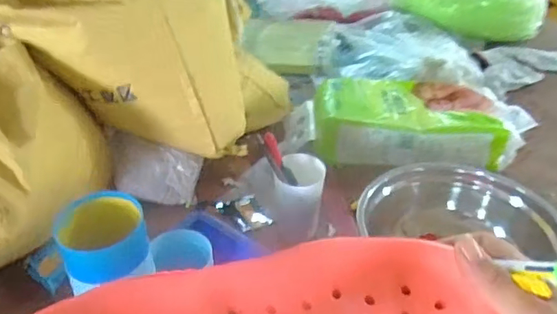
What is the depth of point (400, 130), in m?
0.779
